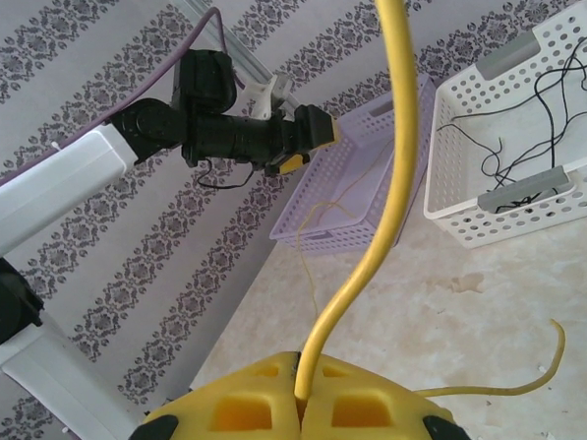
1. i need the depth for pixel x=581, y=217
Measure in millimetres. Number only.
384
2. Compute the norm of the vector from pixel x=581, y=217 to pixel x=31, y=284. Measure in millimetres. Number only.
834
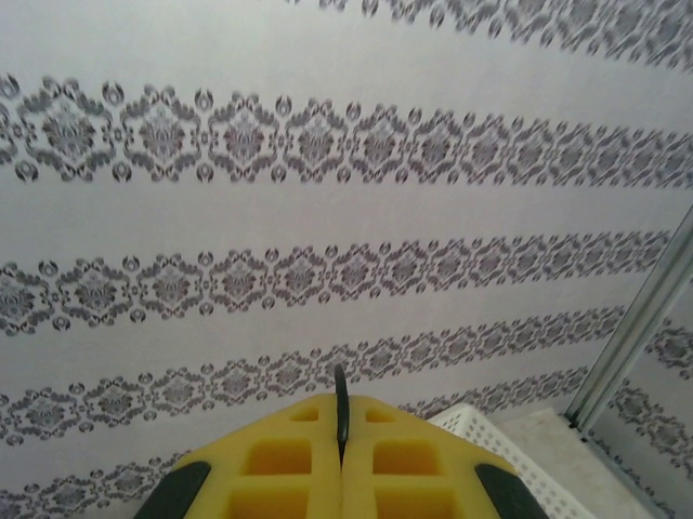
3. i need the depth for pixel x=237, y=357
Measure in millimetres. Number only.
450
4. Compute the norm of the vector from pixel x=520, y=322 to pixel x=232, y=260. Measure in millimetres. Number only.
424
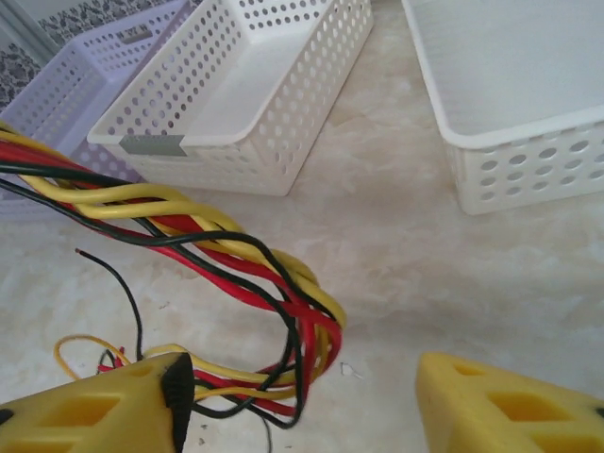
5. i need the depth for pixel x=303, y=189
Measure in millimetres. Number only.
329
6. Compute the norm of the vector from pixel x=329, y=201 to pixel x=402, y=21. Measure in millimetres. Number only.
261
